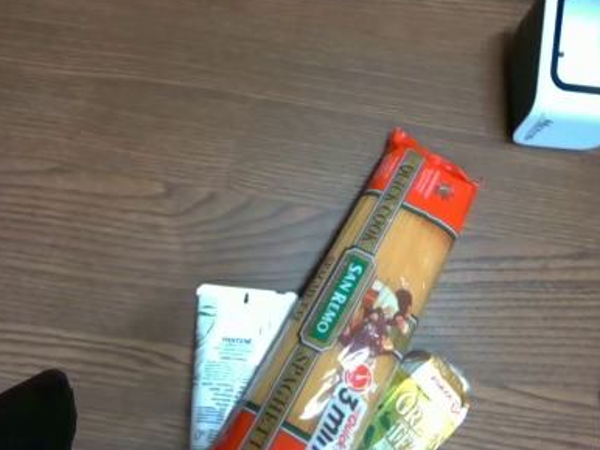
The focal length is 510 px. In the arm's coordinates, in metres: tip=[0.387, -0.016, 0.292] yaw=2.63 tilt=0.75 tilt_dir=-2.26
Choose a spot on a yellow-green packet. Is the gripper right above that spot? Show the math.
Yellow-green packet: at (420, 413)
Where the gripper would land: (269, 374)
Gap right in the image ≈ 0.103 m
Gap up in the image ≈ -0.025 m
Image right, in the arm's axes = (cos(yaw), sin(yaw)) = (cos(2.63), sin(2.63)) = (-0.872, 0.490)
Image up, in the arm's axes = (-sin(yaw), cos(yaw)) = (-0.490, -0.872)
Move = gap right * image right + gap up * image up = 0.103 * (-0.872, 0.490) + (-0.025) * (-0.490, -0.872) = (-0.078, 0.072) m
Goal = tip + move = (0.387, -0.016) + (-0.078, 0.072) = (0.309, 0.056) m
Distance to move = sqrt((-0.078)^2 + 0.072^2) = 0.106 m
Lined up (within 0.02 m)? 0.106 >= 0.02, so no
